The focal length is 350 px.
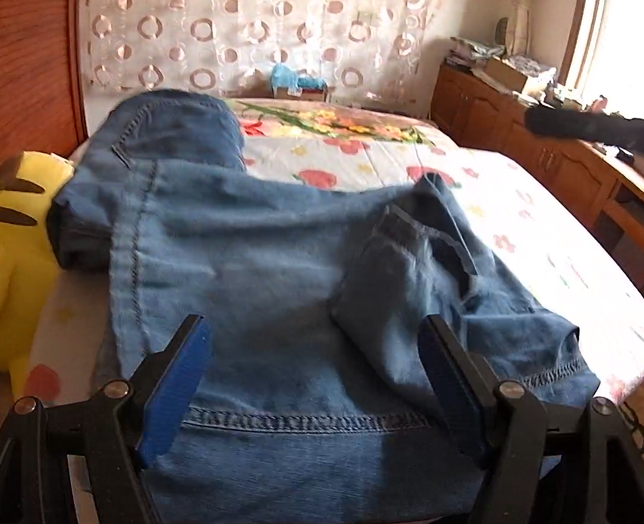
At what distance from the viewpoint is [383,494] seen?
13.9 cm

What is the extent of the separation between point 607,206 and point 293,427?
1.503 meters

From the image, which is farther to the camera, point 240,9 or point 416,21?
point 416,21

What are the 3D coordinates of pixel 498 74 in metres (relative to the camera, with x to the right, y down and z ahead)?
(0.996, -1.023, 1.558)

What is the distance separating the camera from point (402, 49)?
1820 millimetres

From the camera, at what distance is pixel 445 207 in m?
0.279

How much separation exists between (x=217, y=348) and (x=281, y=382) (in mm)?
41

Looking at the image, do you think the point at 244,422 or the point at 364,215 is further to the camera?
the point at 364,215

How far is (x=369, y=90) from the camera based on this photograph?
197.1 centimetres

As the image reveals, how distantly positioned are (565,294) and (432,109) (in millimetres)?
2135

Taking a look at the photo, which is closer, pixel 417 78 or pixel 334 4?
pixel 334 4

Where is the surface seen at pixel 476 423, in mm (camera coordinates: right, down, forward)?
(36, 38, 70)

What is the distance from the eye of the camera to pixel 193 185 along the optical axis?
0.211 m

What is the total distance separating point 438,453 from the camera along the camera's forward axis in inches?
6.12

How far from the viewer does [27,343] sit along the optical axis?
32.9 centimetres

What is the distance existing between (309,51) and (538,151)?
1372mm

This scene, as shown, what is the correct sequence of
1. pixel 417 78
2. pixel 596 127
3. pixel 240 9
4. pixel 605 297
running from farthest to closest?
pixel 417 78
pixel 240 9
pixel 605 297
pixel 596 127

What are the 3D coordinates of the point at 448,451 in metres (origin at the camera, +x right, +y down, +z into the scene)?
(0.067, 0.101, 0.156)

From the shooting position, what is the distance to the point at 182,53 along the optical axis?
1.586 metres

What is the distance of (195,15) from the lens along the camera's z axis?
1454mm

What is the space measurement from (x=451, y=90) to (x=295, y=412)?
2.239 metres

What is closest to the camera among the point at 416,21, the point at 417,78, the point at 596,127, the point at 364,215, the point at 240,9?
the point at 596,127

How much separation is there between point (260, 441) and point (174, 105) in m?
0.364
